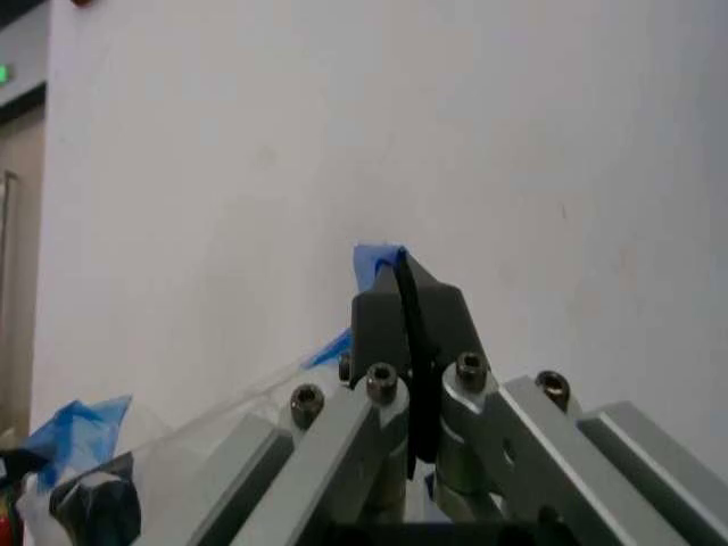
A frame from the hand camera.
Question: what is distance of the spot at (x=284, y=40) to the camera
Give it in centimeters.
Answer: 67.7 centimeters

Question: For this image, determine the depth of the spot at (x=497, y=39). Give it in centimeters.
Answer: 53.8 centimeters

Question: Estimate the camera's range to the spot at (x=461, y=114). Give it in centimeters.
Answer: 54.2 centimeters

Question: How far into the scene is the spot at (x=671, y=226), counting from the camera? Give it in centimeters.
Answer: 43.5 centimeters

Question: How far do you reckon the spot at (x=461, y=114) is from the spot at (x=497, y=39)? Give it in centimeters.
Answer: 9.8 centimeters

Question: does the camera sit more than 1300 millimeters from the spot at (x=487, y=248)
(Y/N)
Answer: N

